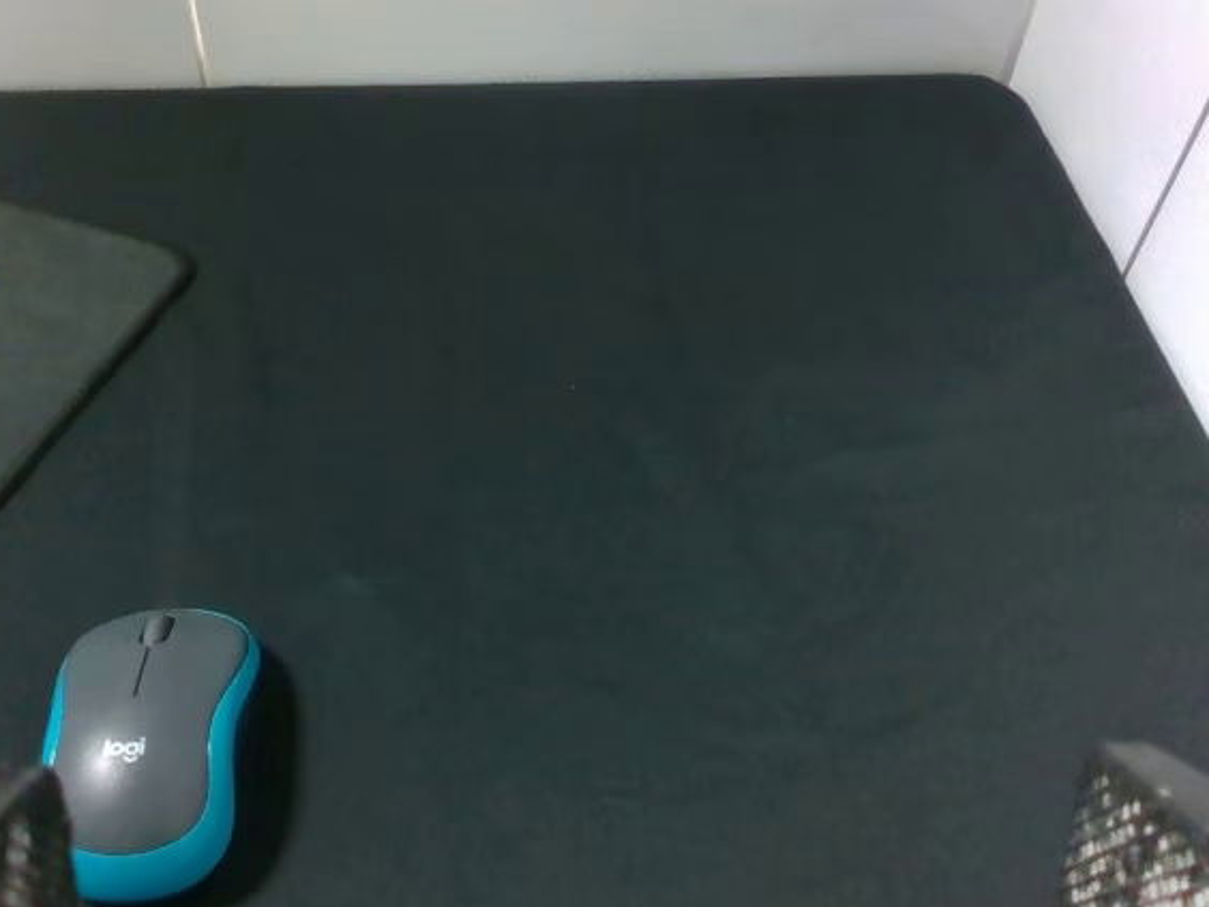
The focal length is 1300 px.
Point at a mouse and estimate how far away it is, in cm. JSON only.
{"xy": [153, 685], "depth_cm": 37.8}
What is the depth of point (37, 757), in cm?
40.0
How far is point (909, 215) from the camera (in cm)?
58.5
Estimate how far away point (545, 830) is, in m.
0.388
